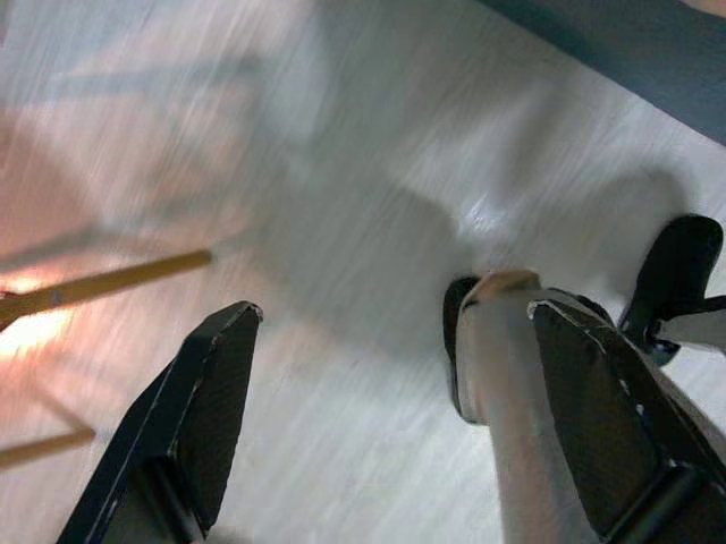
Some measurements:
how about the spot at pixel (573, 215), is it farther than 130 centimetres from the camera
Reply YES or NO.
NO.
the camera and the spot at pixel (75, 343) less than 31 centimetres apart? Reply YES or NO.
NO.
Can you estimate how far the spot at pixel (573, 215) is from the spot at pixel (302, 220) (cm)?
32.2 centimetres.
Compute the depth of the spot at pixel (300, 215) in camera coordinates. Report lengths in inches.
22.4 inches.
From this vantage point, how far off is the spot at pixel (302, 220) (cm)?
57.0 centimetres.
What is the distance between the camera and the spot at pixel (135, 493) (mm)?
63 millimetres.
